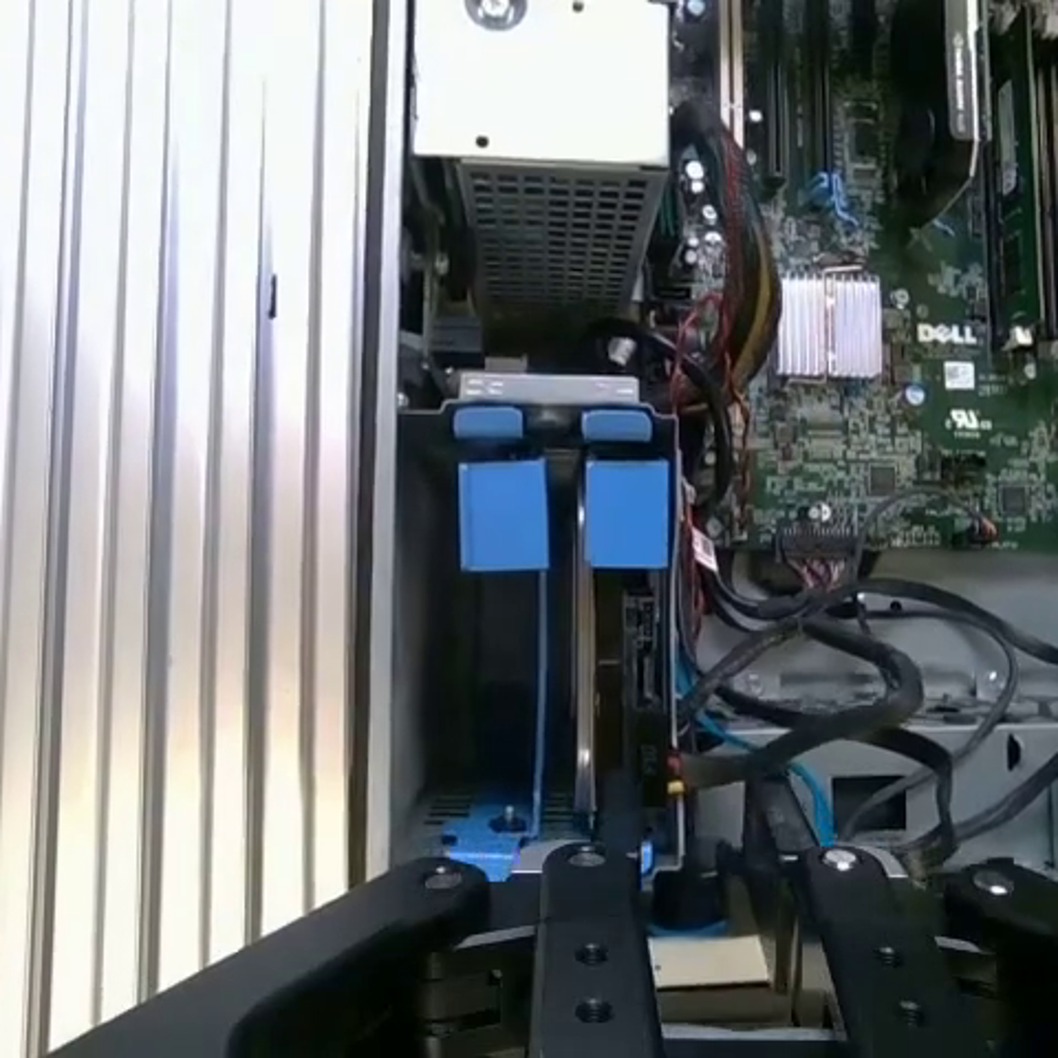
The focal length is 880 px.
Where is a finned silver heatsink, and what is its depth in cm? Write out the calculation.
Position in the image: (829, 329)
Edges: (829, 272), (829, 378)
Apparent span = 378 - 272 = 106 px
True span: about 4.4 cm
Distance = focal length * true span / apparent span = 880 * 4.4 / 106 = 36.5 cm
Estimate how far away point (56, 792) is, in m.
0.331
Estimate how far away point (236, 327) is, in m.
0.359
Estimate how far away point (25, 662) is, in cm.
33.3
